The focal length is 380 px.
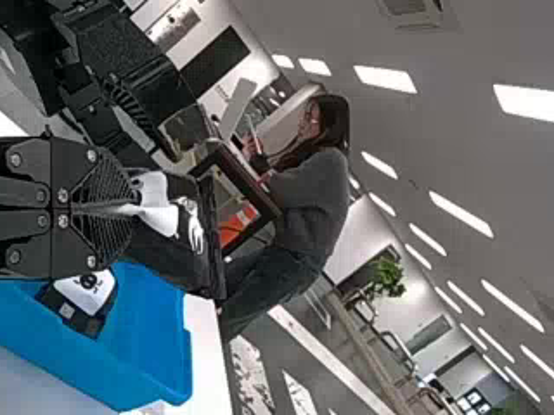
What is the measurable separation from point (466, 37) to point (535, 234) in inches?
90.65

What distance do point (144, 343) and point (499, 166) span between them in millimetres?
3990

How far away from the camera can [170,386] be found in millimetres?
405

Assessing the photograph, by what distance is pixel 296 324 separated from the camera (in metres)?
4.753

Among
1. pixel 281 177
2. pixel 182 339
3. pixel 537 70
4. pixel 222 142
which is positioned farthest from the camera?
pixel 537 70

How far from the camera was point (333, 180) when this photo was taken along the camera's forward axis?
151.0cm

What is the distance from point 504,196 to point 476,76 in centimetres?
149.6

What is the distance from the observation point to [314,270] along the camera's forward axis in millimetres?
1584

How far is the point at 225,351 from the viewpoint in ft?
8.232

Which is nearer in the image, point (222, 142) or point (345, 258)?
point (222, 142)

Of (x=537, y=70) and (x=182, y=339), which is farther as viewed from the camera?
(x=537, y=70)

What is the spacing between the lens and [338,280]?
300.70 inches

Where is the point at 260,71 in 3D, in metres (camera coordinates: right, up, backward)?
(-0.317, 2.541, -6.999)

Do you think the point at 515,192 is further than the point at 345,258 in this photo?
No

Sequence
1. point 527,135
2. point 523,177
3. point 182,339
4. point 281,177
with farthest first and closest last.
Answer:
point 523,177 > point 527,135 > point 281,177 > point 182,339

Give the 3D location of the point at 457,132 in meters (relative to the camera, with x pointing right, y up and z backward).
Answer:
(1.807, 0.756, -3.865)

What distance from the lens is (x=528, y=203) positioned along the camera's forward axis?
3718 millimetres

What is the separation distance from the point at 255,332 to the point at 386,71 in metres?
3.075

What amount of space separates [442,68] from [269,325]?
9.459 feet

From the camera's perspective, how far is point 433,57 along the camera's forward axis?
333.4 cm

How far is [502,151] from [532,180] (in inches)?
13.90

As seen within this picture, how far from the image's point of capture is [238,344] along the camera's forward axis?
9.034 ft

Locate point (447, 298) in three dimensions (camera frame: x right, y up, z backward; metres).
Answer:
(3.297, -1.769, -7.486)
